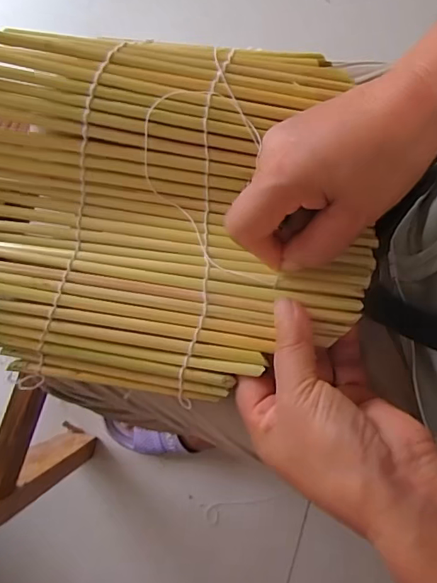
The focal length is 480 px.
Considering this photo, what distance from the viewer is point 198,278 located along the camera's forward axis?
0.947 feet

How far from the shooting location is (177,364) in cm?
28.7

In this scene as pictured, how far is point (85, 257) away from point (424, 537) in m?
0.230

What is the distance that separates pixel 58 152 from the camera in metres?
0.300

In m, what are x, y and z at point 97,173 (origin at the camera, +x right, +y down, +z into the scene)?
(-0.076, -0.076, 0.304)

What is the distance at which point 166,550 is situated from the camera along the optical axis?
762 millimetres

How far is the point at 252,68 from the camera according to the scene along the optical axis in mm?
293

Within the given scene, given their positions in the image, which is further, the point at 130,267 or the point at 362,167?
the point at 130,267

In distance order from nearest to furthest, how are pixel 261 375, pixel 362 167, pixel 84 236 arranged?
1. pixel 362 167
2. pixel 261 375
3. pixel 84 236

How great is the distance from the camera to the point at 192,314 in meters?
0.286

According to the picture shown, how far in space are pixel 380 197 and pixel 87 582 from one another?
74.7cm

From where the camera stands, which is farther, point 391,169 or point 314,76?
point 314,76

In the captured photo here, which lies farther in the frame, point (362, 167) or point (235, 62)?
point (235, 62)

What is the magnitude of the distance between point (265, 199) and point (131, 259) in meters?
0.109

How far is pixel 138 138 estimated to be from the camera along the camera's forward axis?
29.3 centimetres

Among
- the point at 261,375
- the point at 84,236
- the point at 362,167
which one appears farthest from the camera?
the point at 84,236

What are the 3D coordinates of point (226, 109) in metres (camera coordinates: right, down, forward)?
(0.005, -0.113, 0.287)

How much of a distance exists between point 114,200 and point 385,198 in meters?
0.173

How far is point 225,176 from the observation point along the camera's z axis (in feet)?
0.980

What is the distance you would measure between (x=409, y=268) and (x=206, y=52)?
19.4 centimetres

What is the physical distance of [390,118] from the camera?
0.672ft

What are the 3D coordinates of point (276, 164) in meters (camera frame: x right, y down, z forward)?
(0.027, -0.061, 0.221)

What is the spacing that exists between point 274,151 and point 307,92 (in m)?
0.087
